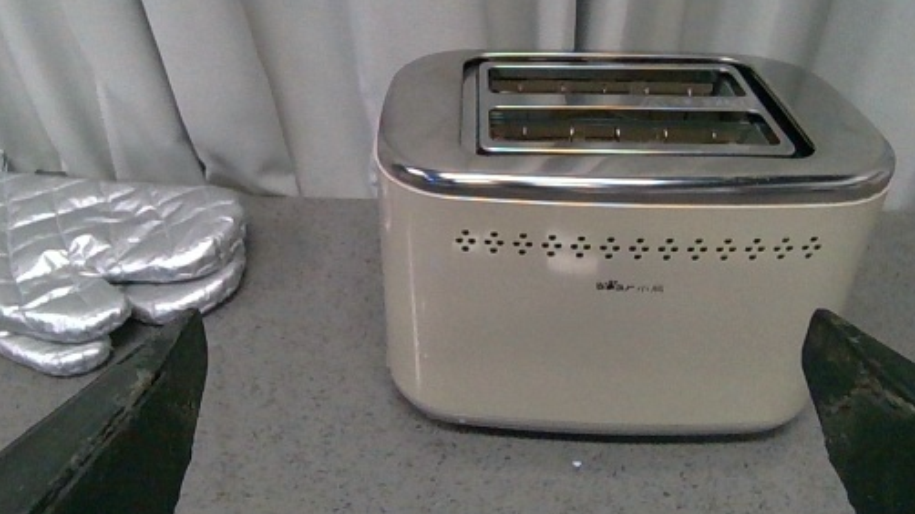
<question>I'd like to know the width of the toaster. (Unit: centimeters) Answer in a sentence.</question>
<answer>The span of the toaster from edge to edge is 22.9 cm.</answer>
